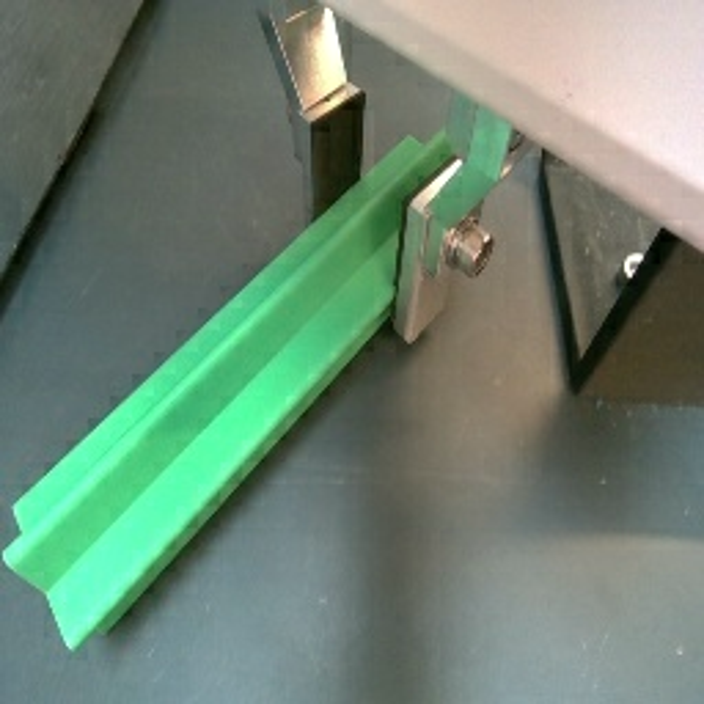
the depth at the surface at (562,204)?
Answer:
About 16.6 cm
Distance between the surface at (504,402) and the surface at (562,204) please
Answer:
About 6.9 cm
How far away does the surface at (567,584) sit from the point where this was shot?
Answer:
About 11.8 cm
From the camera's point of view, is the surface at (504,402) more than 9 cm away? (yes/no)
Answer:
Yes
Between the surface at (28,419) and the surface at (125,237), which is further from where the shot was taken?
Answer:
The surface at (125,237)
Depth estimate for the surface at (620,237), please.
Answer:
About 15.8 cm
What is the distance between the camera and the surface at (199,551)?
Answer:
About 12.5 cm
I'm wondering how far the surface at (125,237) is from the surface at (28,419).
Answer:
About 6.4 cm
